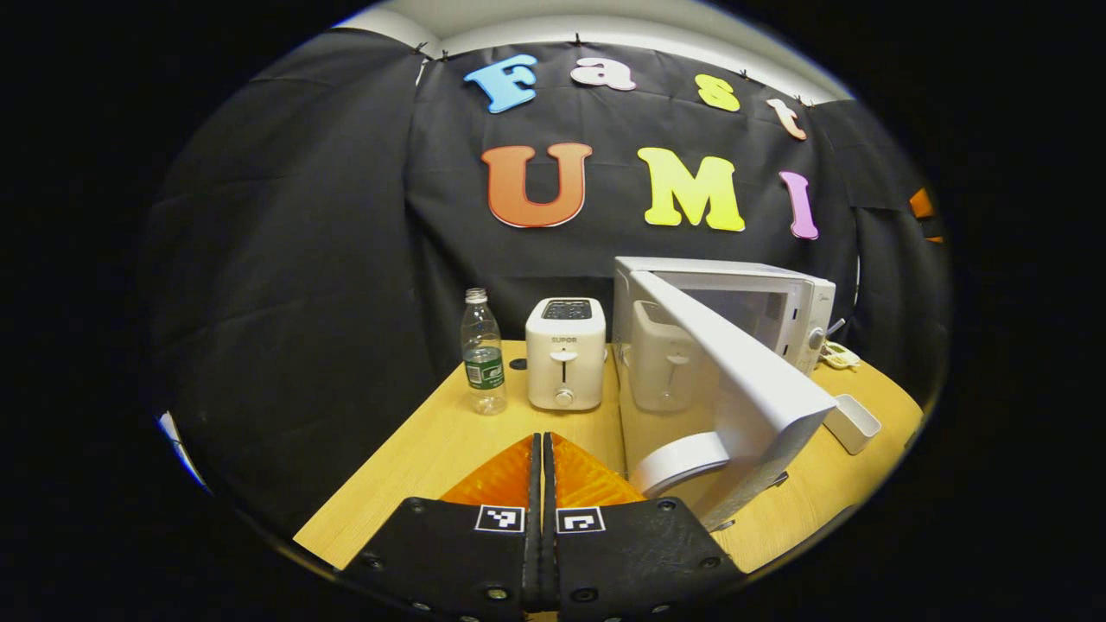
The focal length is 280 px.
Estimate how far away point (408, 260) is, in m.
0.67
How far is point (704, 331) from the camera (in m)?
0.13
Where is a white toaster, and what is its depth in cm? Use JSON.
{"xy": [566, 325], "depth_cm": 38.0}
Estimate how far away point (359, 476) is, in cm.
21.9
